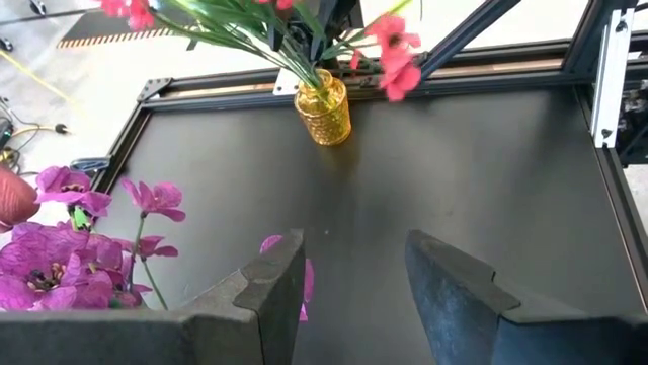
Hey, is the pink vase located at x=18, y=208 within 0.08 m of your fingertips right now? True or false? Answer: false
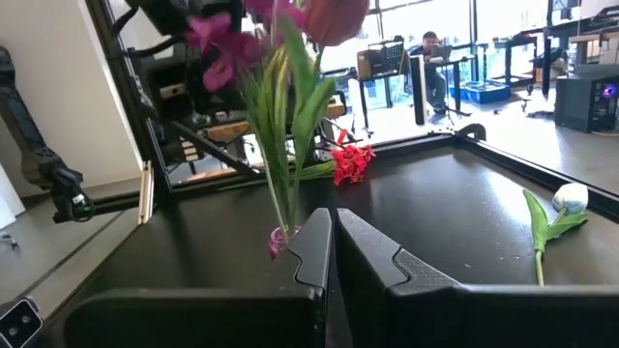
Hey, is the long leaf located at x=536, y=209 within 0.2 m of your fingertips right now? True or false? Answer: false
